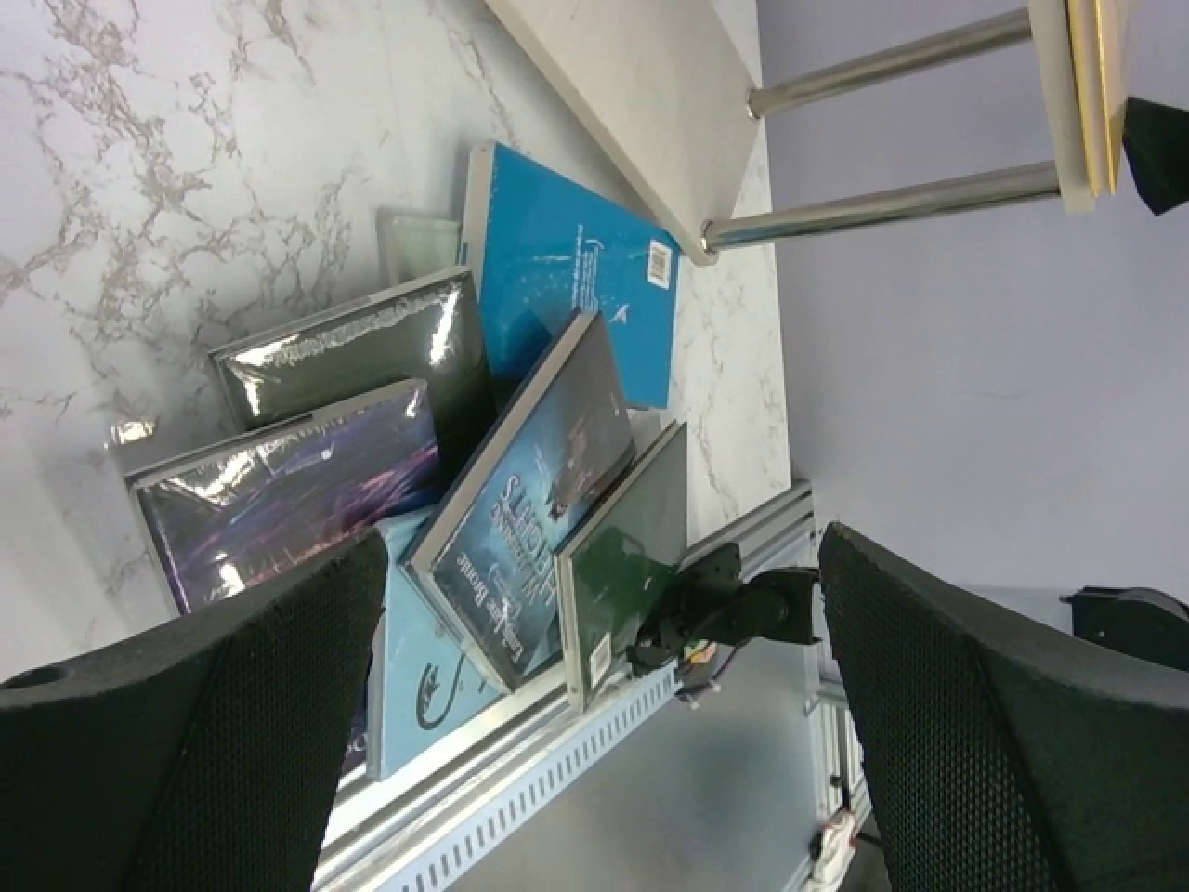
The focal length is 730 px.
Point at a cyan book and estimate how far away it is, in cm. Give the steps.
Pixel: (560, 446)
Edge pixels: (456, 636), (606, 335)
Apparent span = √((606 - 456)² + (636 - 335)²) = 336 px
Real span ≈ 22.4 cm
Depth = focal length × real span / apparent span = 730 × 22.4 / 336 = 48.7 cm
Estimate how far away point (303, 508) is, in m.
0.36
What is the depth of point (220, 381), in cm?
34.8
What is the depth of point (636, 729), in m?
0.68
